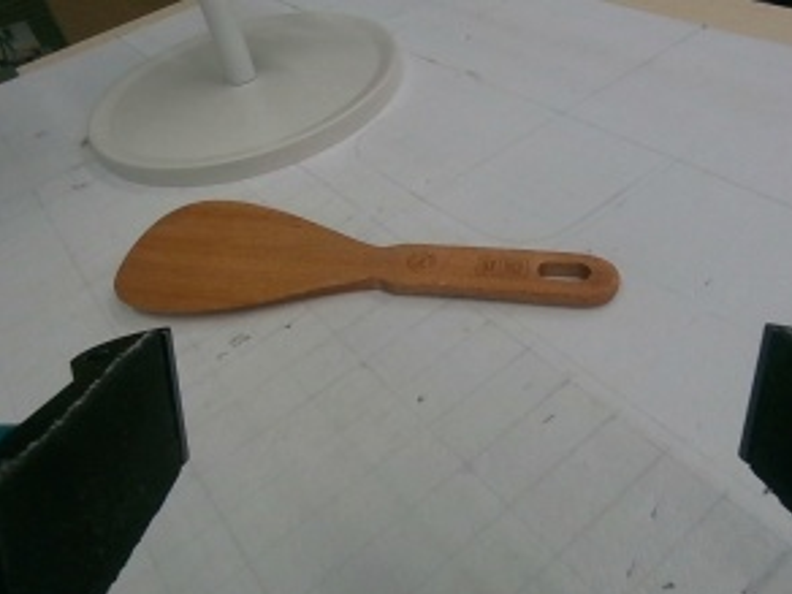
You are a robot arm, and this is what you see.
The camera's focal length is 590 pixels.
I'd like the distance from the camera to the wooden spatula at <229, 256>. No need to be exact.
The estimated depth of the wooden spatula at <229, 256> from the camera is 27 centimeters.

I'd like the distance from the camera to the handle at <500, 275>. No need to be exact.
The estimated depth of the handle at <500, 275> from the camera is 23 centimeters.

